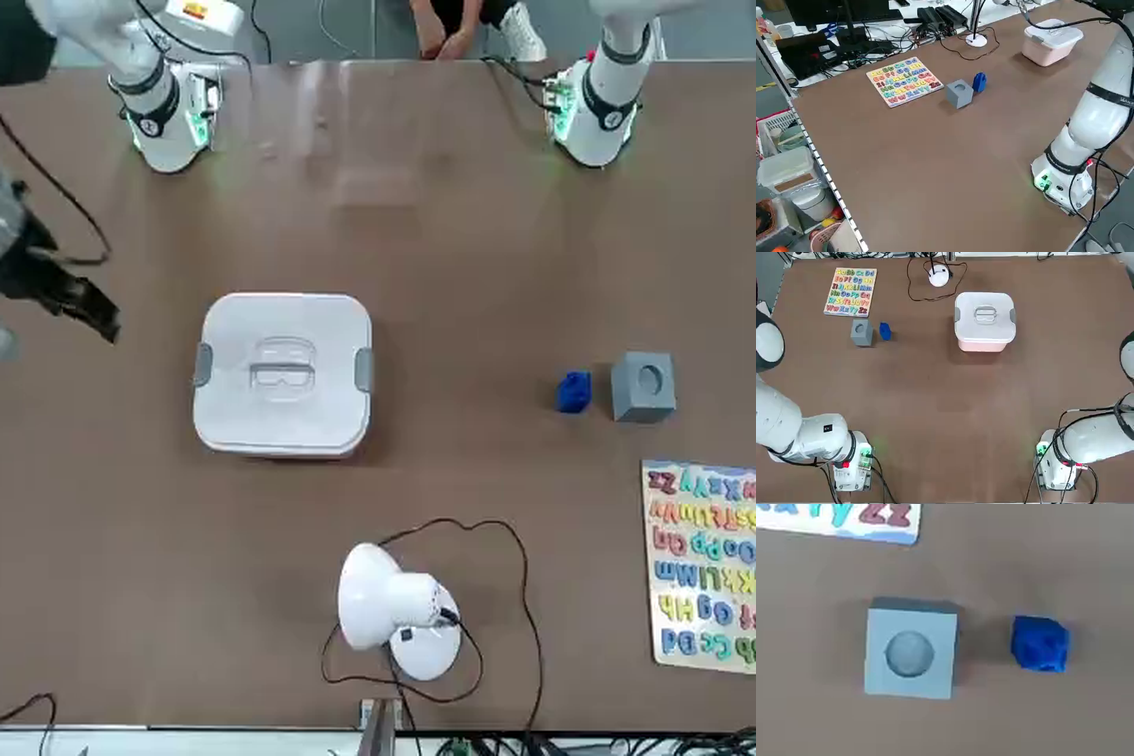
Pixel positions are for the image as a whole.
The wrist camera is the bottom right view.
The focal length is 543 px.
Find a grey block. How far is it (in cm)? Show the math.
Position in the image: (911, 647)
Edge pixels: (867, 644), (955, 651)
Apparent span = √((955 - 867)² + (651 - 644)²) = 88 px
Real span ≈ 8.9 cm
Distance from the camera = focal length · real span / apparent span = 543 · 8.9 / 88 = 54.9 cm
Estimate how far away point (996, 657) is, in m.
0.63
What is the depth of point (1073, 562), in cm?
61.4
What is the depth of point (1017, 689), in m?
0.64
